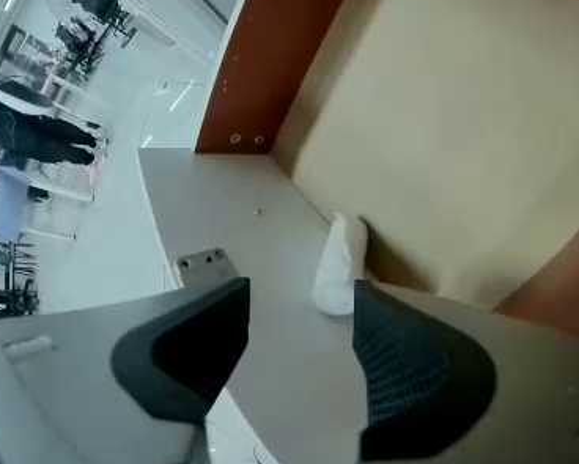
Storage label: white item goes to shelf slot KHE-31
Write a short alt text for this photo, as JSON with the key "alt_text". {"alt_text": "Two dark gripper fingers near a small white object on a pale surface, with a room in the background."}
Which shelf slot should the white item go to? Slot KHE-31
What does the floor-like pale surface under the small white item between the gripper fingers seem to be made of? It looks like a smooth painted or laminated board.
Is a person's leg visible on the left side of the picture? Yes, in dark trousers.
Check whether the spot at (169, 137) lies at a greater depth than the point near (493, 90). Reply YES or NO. YES.
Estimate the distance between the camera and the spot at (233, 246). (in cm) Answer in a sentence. The spot at (233, 246) has a depth from the camera of 17.6 centimetres.
